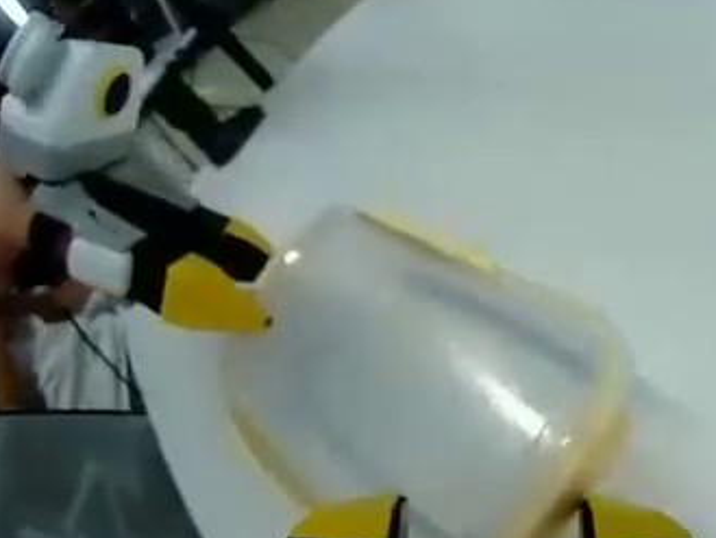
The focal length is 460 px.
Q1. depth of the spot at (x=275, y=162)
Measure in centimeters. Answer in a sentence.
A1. The z-distance from the camera to the spot at (x=275, y=162) is 49.4 centimeters.

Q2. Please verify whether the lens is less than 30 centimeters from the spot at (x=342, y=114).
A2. nope

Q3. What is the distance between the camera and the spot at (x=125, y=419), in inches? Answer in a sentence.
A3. The range from the camera to the spot at (x=125, y=419) is 15.6 inches.

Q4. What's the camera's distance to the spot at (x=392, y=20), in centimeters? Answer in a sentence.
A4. The camera is separated from the spot at (x=392, y=20) by 54.5 centimeters.

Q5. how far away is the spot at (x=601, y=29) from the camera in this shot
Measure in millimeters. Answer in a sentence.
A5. Measured from the camera, the spot at (x=601, y=29) is 294 millimeters away.

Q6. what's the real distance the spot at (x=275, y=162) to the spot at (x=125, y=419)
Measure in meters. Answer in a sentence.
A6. The Euclidean distance from the spot at (x=275, y=162) to the spot at (x=125, y=419) measures 0.308 meters.

